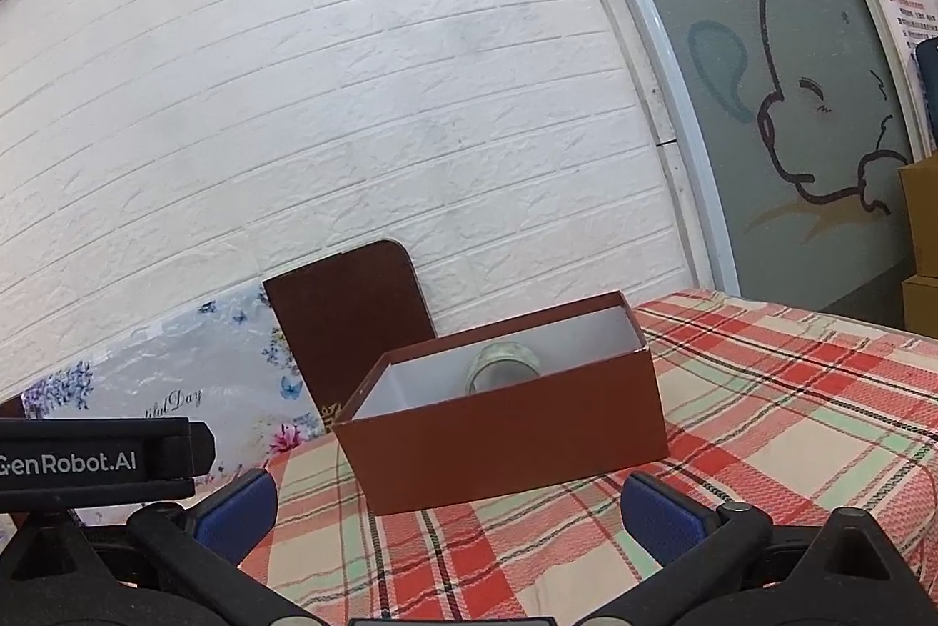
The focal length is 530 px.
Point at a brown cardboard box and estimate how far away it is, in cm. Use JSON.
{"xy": [419, 442], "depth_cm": 45.0}
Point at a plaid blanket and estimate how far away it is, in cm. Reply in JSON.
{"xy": [796, 413], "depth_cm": 38.0}
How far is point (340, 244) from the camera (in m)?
0.76
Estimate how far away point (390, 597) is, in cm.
36.5
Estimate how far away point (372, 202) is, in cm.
75.6
